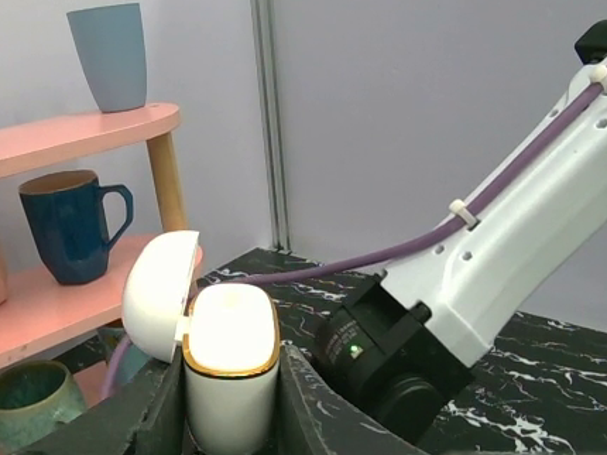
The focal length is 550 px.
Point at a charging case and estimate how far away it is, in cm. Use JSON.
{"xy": [229, 338], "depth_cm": 12.6}
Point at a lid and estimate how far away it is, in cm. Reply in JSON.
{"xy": [157, 287], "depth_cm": 13.6}
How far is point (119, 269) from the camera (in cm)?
63.6
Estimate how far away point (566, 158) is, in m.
0.280
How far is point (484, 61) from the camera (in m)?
0.767
